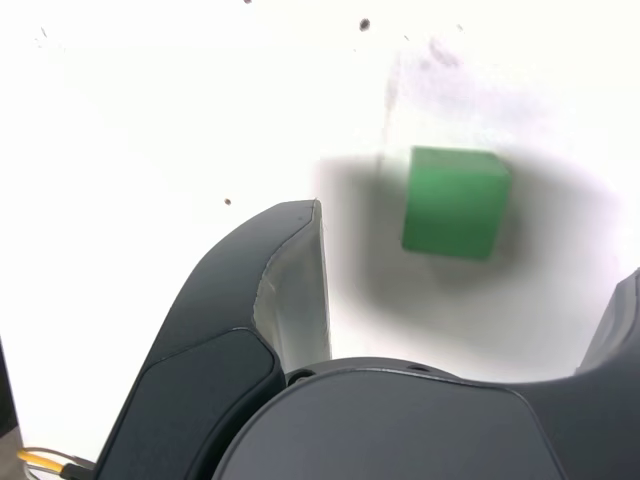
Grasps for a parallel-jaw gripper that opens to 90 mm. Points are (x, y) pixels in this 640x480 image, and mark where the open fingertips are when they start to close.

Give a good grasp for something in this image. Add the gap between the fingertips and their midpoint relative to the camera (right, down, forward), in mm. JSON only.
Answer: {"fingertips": [[384, 186], [515, 200]], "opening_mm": 63, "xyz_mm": [65, -23, 194]}

